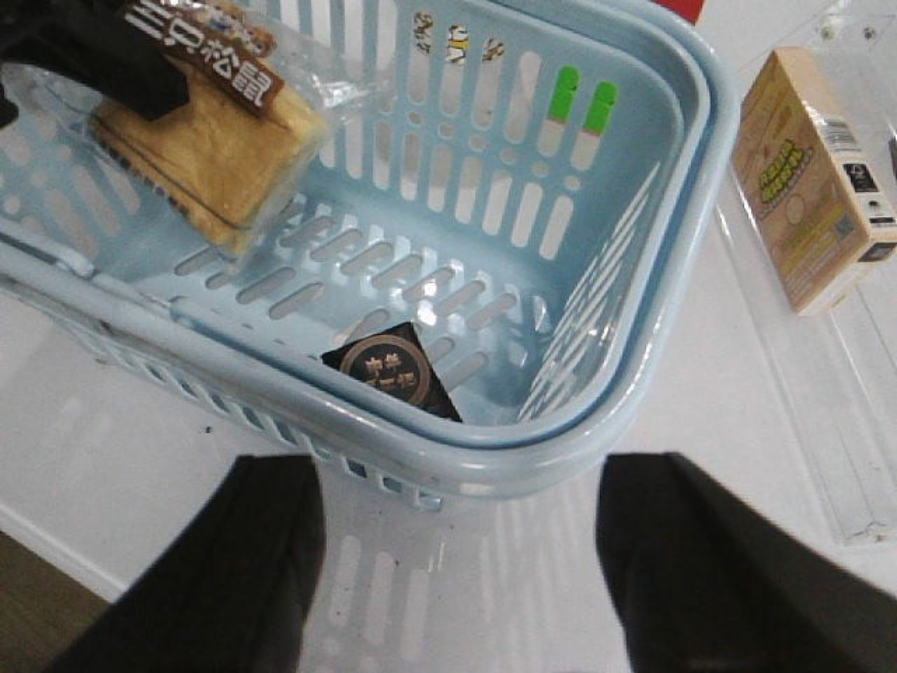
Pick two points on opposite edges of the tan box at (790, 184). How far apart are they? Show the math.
Real span: about 8.3 cm
Endpoints: (750, 205), (861, 149)
Apparent span = sqrt((861 - 750)^2 + (205 - 149)^2) = 124 px
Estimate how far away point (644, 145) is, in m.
0.32
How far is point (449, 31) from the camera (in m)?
0.33
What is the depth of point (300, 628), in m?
0.10
